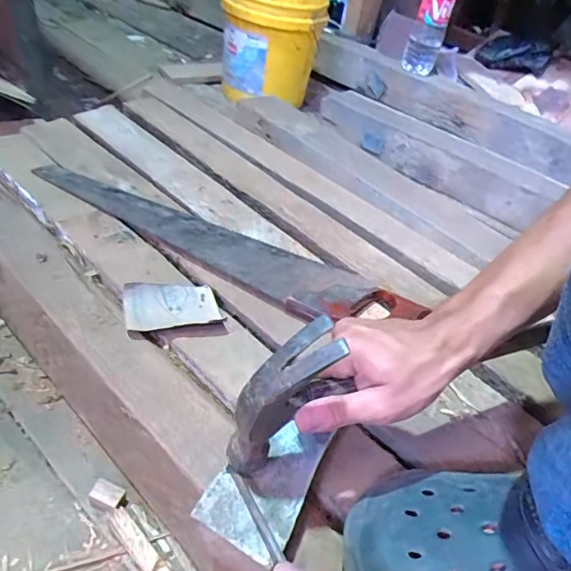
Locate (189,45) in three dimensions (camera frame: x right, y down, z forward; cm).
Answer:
(-34.7, -86.4, 172.2)

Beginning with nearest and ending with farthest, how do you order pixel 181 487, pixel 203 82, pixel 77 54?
pixel 181 487 → pixel 203 82 → pixel 77 54

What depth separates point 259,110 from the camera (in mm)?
1166

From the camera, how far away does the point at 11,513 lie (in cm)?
46.4

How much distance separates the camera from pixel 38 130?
2.595 feet

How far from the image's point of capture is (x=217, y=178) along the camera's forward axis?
77.2 cm

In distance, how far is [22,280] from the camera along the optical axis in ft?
1.697

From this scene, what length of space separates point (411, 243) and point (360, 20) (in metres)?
1.032

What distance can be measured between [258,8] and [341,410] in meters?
1.163

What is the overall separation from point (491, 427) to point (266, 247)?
0.338 meters

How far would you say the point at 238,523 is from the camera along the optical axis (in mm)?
331

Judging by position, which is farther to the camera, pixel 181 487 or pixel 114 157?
pixel 114 157

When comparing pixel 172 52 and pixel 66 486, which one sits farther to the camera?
pixel 172 52

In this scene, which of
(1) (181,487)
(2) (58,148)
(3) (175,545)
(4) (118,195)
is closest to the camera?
(1) (181,487)

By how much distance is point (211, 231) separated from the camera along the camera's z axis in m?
0.644

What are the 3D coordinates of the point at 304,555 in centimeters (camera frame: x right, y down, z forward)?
(1.5, 20.6, 36.5)

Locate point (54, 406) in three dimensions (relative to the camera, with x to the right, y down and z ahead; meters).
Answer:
(-0.265, 0.139, 0.549)

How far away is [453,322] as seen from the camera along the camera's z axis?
12.99 inches

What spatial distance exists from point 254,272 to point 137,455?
24.2 cm

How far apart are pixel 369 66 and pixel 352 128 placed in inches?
14.25

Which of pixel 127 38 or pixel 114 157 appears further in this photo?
pixel 127 38

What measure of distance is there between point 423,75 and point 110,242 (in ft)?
3.613

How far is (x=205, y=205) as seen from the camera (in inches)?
27.25
